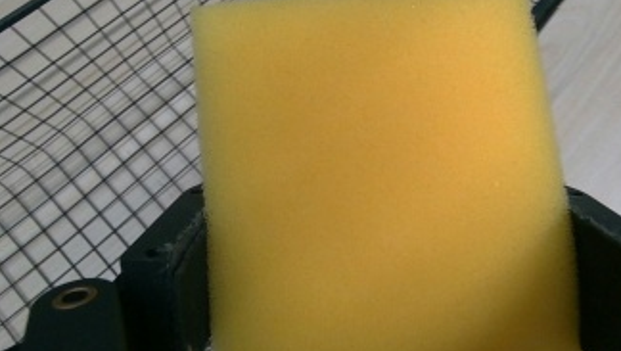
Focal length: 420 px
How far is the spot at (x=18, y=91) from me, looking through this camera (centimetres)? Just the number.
25.1

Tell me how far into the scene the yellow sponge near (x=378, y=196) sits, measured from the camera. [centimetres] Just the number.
7.6

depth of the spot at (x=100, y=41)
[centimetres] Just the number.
25.7

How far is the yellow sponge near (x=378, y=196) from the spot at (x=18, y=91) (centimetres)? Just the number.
25.6

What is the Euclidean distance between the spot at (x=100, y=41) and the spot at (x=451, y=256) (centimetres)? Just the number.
25.5

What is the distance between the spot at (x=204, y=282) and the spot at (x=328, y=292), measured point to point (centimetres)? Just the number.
2.4

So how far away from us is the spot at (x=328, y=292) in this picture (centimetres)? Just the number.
7.5

